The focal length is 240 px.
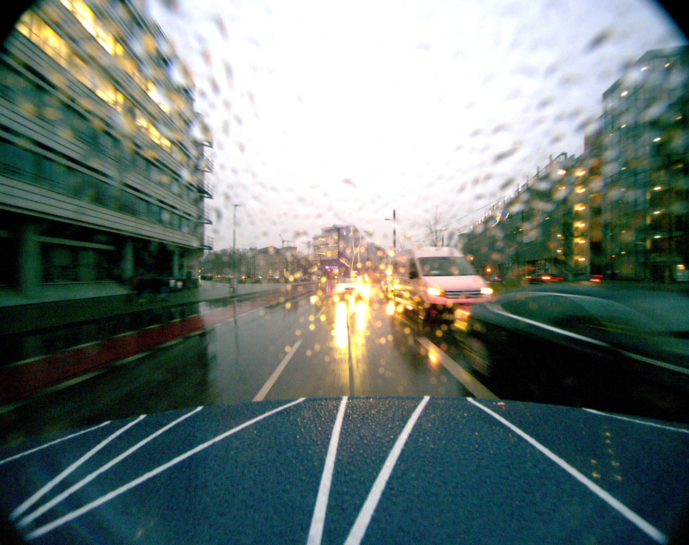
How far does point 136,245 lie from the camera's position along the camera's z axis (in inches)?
833

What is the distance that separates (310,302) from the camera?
14.8 metres

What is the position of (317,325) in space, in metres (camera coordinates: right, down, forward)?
(-0.97, 1.68, 8.17)

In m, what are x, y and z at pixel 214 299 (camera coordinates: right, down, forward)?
(-9.49, 1.72, 17.44)

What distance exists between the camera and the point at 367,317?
30.0ft

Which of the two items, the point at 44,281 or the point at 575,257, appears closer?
the point at 44,281

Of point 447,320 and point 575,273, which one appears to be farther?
point 575,273

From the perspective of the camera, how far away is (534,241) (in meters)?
56.1

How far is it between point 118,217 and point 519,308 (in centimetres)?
2172

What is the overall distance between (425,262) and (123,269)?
810 inches

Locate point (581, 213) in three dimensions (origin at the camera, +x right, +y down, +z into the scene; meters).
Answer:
(43.20, -11.33, 44.36)

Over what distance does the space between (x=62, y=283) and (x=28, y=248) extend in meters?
3.05

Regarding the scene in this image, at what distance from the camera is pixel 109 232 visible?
15288 mm

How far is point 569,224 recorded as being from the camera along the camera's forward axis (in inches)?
1788

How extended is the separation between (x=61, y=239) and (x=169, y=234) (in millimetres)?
7927

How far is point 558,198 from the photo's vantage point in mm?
45127

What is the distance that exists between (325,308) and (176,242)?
18.7m

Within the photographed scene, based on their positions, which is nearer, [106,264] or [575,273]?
[106,264]

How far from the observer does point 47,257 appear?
513 inches

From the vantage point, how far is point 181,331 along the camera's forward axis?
25.1 ft

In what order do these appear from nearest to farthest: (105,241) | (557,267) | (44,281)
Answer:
(44,281), (105,241), (557,267)

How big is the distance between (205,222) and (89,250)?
51.1 ft

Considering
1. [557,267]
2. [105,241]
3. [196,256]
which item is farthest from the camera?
[557,267]
